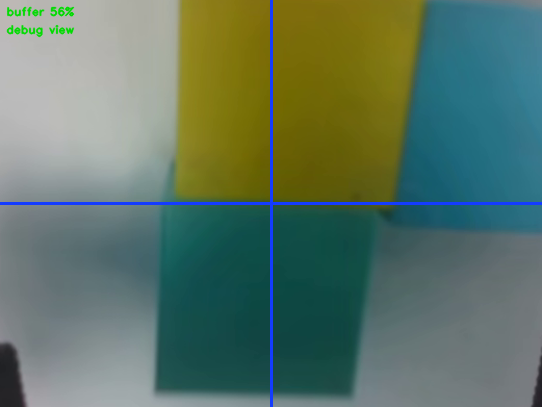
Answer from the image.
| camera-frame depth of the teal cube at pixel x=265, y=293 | 12.3 cm |
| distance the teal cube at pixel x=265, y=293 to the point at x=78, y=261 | 6.0 cm |
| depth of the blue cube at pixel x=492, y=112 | 12.1 cm |
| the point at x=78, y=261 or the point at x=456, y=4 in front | the point at x=456, y=4 |
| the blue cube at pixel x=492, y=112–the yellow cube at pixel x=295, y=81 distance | 3.9 cm |
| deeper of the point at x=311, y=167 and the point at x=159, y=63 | the point at x=159, y=63 |
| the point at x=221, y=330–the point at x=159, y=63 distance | 6.6 cm |
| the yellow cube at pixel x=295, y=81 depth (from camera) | 11.2 cm |
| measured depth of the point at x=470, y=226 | 12.6 cm |
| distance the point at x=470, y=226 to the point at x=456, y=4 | 4.2 cm |
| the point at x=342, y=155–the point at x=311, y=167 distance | 0.6 cm |
